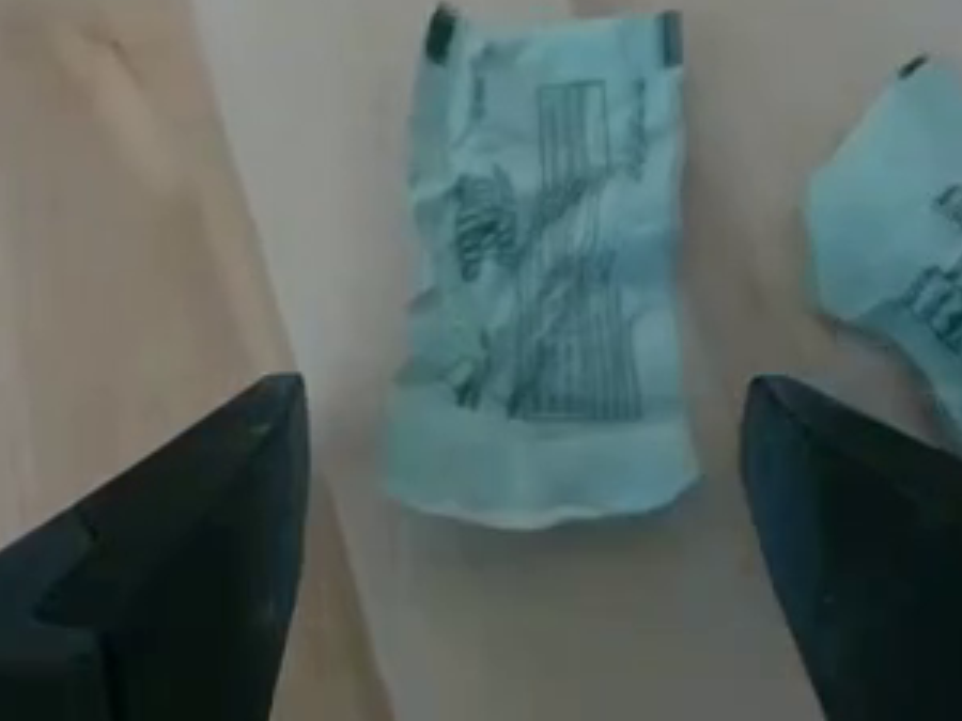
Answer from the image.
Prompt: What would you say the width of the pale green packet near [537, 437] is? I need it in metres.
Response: It's about 0.028 metres across.

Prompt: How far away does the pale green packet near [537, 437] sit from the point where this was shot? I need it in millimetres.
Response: The depth is 109 millimetres.

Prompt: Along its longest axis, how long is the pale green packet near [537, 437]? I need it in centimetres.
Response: Roughly 5.6 centimetres.

